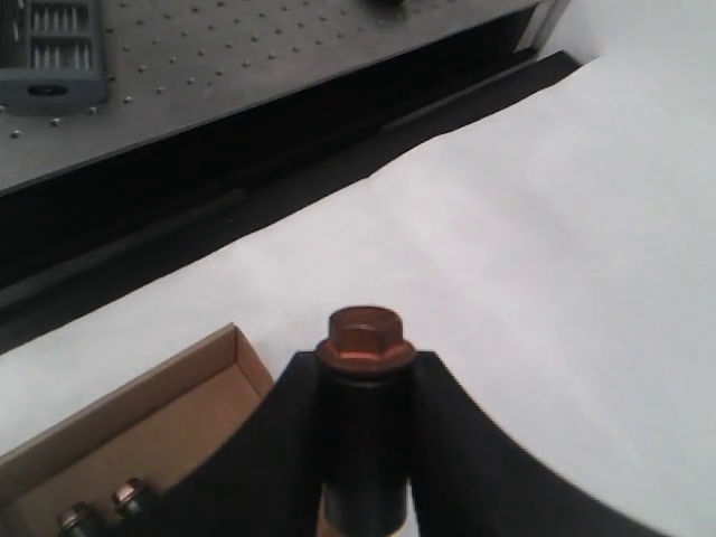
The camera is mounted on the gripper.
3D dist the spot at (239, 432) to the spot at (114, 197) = 32.9 cm
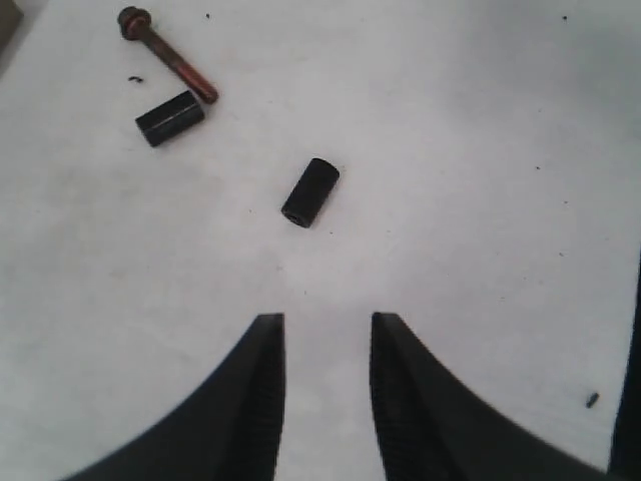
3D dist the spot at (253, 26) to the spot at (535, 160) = 18.0 cm
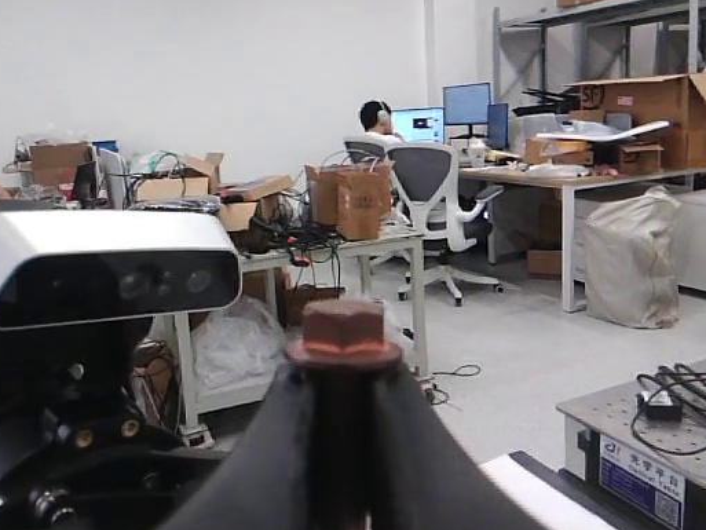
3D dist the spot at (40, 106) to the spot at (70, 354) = 397.8 cm
